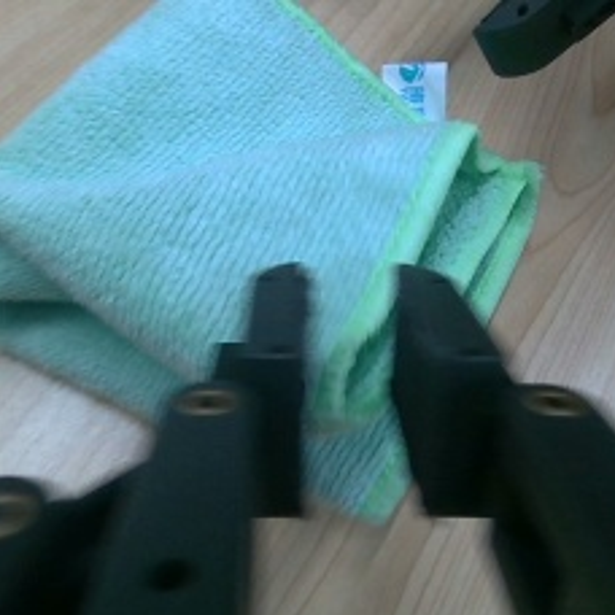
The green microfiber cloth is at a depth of 14.1 centimetres.
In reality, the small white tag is 1.6 centimetres wide.
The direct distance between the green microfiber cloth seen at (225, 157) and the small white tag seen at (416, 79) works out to 7.4 centimetres.
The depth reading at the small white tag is 17.9 centimetres.
